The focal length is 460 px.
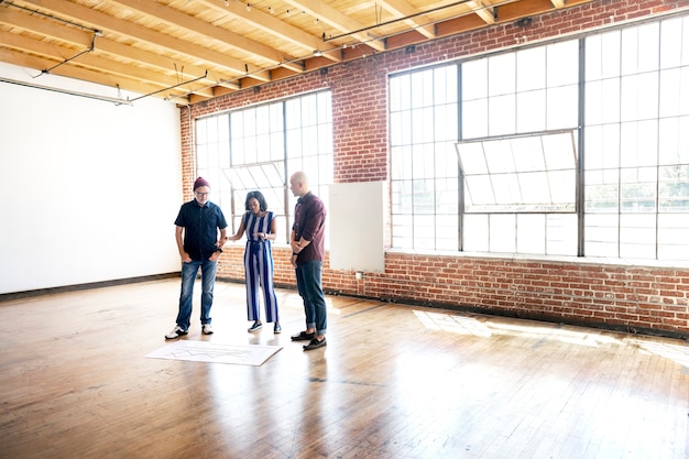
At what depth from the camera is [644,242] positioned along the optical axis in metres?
4.96

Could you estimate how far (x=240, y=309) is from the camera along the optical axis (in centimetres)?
631

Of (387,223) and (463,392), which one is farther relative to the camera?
(387,223)

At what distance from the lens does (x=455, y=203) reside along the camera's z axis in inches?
243

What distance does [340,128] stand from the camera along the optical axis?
709cm

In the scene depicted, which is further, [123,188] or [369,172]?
[123,188]

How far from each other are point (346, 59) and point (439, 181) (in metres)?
2.37

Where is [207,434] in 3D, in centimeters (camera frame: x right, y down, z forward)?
(-83, 123, 274)

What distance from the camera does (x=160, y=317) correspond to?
234 inches

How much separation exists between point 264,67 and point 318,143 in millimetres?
1471

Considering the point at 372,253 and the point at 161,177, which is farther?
the point at 161,177

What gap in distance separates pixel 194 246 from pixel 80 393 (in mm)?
1848

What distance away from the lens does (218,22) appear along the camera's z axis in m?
5.95

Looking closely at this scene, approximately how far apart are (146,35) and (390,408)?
5697mm

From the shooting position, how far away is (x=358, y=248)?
22.4 ft

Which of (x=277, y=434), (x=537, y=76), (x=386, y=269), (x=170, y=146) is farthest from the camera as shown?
(x=170, y=146)

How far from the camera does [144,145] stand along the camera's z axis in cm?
918

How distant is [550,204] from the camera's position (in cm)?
543

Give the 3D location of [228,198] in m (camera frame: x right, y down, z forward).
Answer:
(-2.38, -0.63, 9.32)

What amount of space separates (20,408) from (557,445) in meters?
3.51

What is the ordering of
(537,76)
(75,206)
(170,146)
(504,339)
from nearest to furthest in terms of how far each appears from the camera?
1. (504,339)
2. (537,76)
3. (75,206)
4. (170,146)

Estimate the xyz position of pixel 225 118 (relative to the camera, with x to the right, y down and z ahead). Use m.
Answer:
(-2.41, -2.24, 9.17)

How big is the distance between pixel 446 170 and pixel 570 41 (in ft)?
6.81
